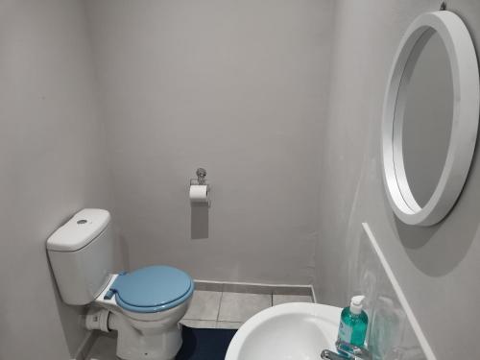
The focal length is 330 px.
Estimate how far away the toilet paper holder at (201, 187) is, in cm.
204.3
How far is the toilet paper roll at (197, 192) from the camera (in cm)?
196.9
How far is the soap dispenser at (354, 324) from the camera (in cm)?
93.2
